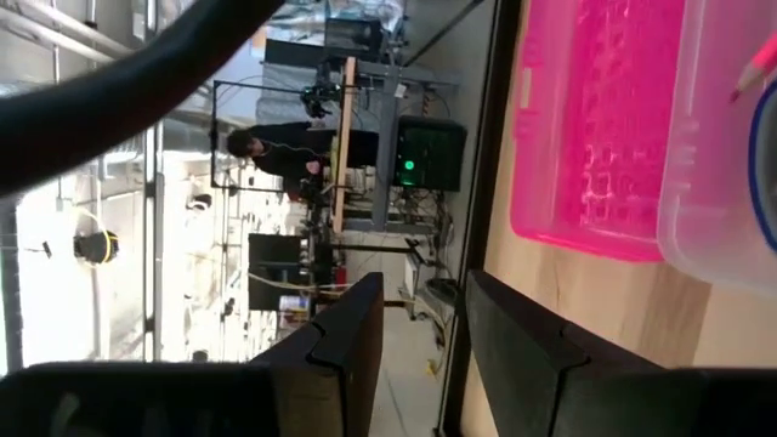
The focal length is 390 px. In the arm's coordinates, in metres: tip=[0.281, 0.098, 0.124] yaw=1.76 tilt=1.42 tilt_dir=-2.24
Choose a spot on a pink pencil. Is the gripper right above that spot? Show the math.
Pink pencil: at (756, 72)
Spot straight below the gripper: right of the image
Gap right in the image ≈ 0.037 m, ignoring height (the point only appears left of the landing spot because of the viewpoint)
Gap up in the image ≈ 0.075 m
Image right, in the arm's axes = (cos(yaw), sin(yaw)) = (cos(1.76), sin(1.76)) = (-0.188, 0.982)
Image up, in the arm's axes = (-sin(yaw), cos(yaw)) = (-0.982, -0.188)
Move = gap right × image right + gap up × image up = 0.037 × (-0.188, 0.982) + 0.075 × (-0.982, -0.188) = (-0.081, 0.022) m
Goal = tip + move = (0.281, 0.098) + (-0.081, 0.022) = (0.200, 0.120) m
Length of the move = √((-0.081)² + 0.022²) = 0.084 m
Lined up (within 0.02 m)? 0.084 ≥ 0.02, so no
